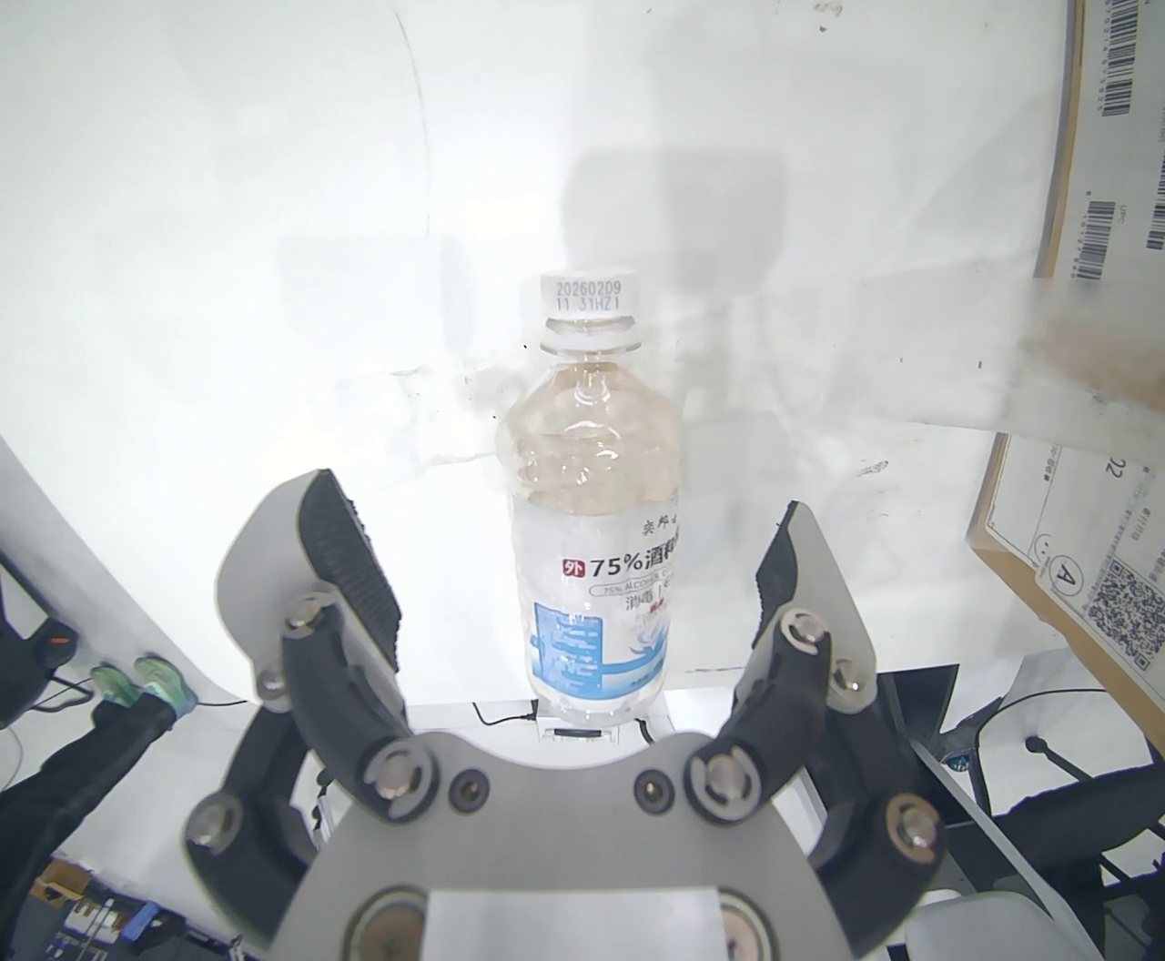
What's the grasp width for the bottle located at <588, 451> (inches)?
2.1 inches.

